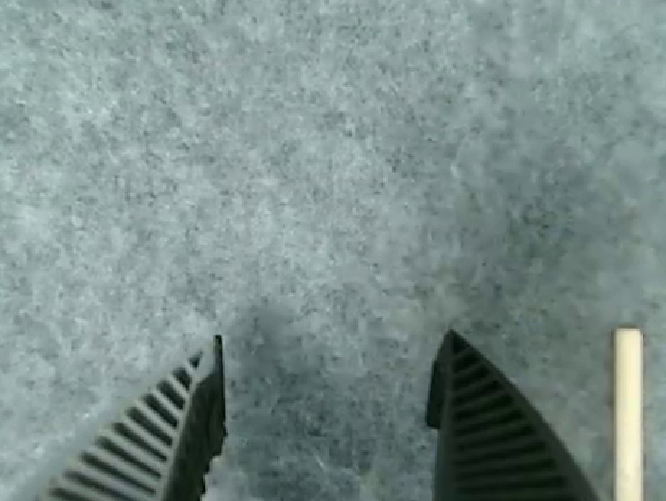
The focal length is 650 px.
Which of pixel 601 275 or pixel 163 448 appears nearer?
pixel 163 448

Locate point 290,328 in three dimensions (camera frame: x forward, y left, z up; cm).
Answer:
(14.3, 0.9, -1.7)

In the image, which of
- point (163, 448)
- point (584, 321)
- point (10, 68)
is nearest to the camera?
point (163, 448)

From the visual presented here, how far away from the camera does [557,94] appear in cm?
15.3

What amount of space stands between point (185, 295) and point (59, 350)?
0.094ft

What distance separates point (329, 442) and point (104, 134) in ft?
0.272

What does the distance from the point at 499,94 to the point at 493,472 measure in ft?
0.291

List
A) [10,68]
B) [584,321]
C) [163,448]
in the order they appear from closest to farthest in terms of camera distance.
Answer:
[163,448], [10,68], [584,321]

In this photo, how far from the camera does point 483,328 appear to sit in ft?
0.498

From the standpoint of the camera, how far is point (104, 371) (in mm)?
136

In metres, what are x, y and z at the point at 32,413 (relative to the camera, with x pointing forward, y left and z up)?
(0.133, 0.064, -0.034)

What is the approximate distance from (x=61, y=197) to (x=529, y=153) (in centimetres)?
10.3

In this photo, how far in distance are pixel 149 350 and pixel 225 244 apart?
1.11 inches

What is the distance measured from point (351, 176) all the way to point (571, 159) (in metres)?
0.051

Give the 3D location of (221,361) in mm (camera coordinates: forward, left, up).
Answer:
(123, 21, -21)

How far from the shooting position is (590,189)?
0.510ft

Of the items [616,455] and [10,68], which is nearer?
[10,68]

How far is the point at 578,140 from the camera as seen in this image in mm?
154

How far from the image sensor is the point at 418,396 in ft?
0.490

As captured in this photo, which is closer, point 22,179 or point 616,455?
point 22,179

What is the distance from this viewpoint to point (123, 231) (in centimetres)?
13.6

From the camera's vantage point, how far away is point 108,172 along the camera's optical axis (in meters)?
0.135

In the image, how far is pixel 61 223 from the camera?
13.4 cm
